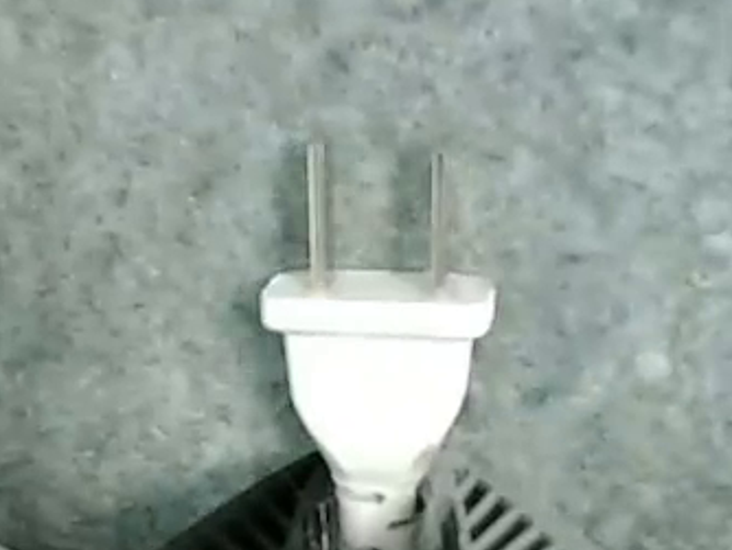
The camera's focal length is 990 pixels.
[request] What's the camera's distance to the two-prong plug @ (371, 360)? Use cm. Roughly is fine. Say it as you would aloud.
[reply] Twelve centimetres
[request] Estimate the distance between the camera and the point at (684, 520). Use cm. Roughly is fine. Say it as you would aloud.
[reply] Thirteen centimetres
[request] What's the distance to the point at (104, 224) from the camera position? Use cm. Roughly is fine. Say it as you would aloud.
[reply] Thirteen centimetres
[request] Please report the distance between the lens and the point at (527, 294). Use cm. Roughly is fine. Say it as you would aloud.
[reply] Twelve centimetres
[request] What's the z-distance of the point at (220, 29) from the camera? Use cm. Roughly is fine. Say it as you would aloud.
[reply] Twelve centimetres
